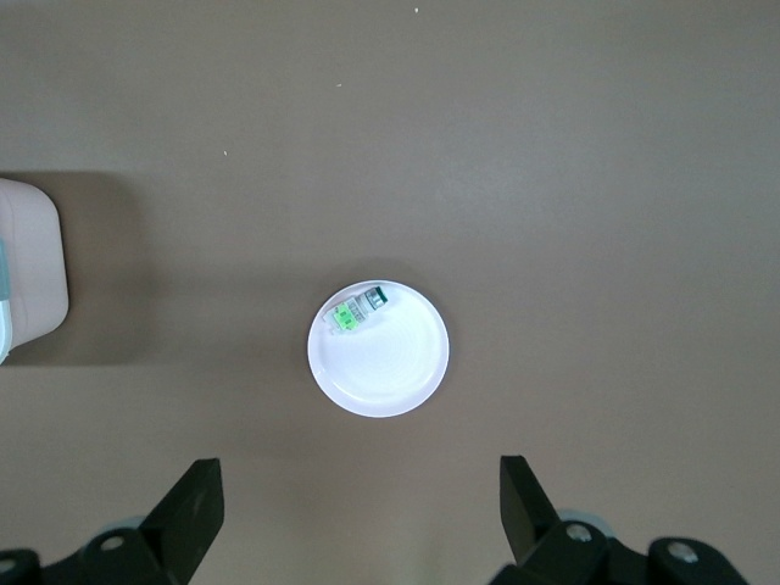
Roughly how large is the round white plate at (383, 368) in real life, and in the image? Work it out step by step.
True size ≈ 18.4 cm
Edges: (308, 349), (449, 349)
Size in the image = 449 - 308 = 141 px
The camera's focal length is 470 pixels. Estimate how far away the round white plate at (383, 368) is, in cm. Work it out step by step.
Distance = focal length · true size / size in the image = 470 · 18.4 / 141 = 61.3 cm
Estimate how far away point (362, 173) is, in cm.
59.9
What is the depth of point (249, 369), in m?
0.64
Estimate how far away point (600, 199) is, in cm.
59.9
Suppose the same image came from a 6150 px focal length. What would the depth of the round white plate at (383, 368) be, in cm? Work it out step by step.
Distance = focal length · true size / size in the image = 6150 · 18.4 / 141 = 802.6 cm
